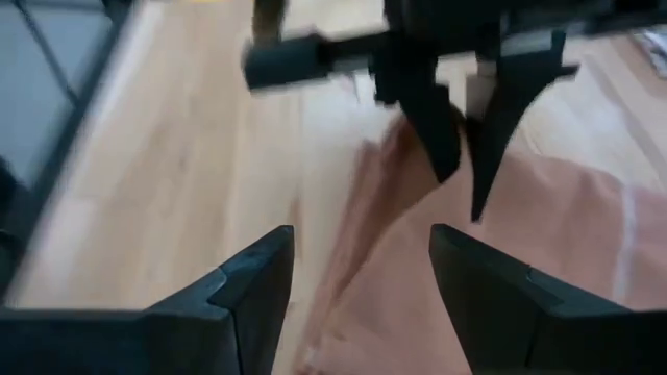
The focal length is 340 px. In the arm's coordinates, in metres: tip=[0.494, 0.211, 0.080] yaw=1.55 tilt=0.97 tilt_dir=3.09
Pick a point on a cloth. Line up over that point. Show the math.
Cloth: pixel (573, 222)
Spot straight below the gripper: (349, 311)
Offset right in the image ≈ 0.150 m
Offset up in the image ≈ 0.060 m
Image right, in the arm's axes = (cos(yaw), sin(yaw)) = (cos(1.55), sin(1.55)) = (0.021, 1.000)
Image up, in the arm's axes = (-sin(yaw), cos(yaw)) = (-1.000, 0.021)
Move = offset right × image right + offset up × image up = 0.150 × (0.021, 1.000) + 0.060 × (-1.000, 0.021) = (-0.057, 0.151) m
Target = tip + move = (0.494, 0.211) + (-0.057, 0.151) = (0.437, 0.362) m
Length of the move = √((-0.057)² + 0.151²) = 0.161 m
Lined up before the move (within 0.02 m)? 0.161 ≥ 0.02, so no
